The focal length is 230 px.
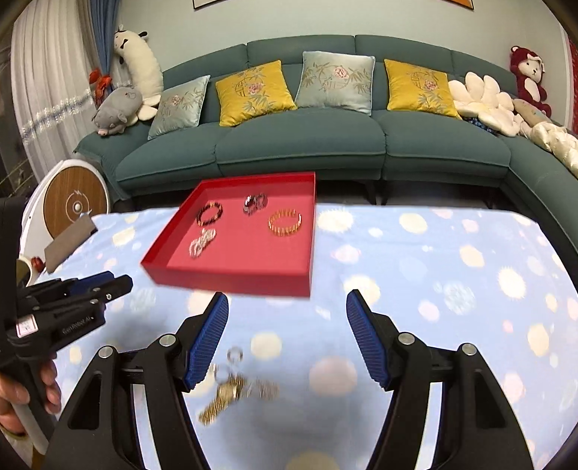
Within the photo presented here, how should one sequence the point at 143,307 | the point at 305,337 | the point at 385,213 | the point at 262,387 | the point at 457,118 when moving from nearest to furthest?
1. the point at 262,387
2. the point at 305,337
3. the point at 143,307
4. the point at 385,213
5. the point at 457,118

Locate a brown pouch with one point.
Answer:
[66,243]

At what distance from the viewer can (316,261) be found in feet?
1.047

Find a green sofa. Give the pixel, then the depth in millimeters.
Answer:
(301, 140), 841 millimeters

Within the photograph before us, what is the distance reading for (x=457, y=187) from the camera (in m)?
1.068

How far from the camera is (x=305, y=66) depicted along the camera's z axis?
1.071 meters

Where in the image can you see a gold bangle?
(285, 223)

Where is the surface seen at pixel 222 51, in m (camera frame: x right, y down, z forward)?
(-0.450, -1.255, 1.160)

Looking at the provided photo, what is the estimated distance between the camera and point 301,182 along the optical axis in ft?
1.419

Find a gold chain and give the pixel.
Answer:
[235,386]

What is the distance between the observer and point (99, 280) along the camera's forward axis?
0.566 ft

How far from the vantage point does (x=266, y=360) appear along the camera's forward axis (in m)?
0.219

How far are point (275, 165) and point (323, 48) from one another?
945 mm

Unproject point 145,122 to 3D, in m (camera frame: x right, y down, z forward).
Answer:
(-0.983, -0.769, 1.214)

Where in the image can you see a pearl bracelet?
(201, 243)

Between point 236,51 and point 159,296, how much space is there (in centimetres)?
158.1

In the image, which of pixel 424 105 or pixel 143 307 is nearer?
pixel 143 307

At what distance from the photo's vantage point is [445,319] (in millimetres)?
217

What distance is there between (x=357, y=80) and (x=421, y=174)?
606 mm

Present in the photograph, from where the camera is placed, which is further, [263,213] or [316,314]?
[263,213]

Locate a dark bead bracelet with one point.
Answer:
[210, 214]

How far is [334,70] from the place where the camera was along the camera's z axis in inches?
38.51

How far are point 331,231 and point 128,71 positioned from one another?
219.9 cm
